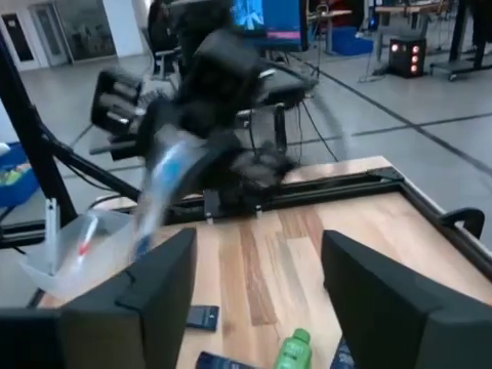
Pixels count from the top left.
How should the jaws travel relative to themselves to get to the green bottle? right: 0.062 metres, down: 0.283 metres and forward: 0.215 metres
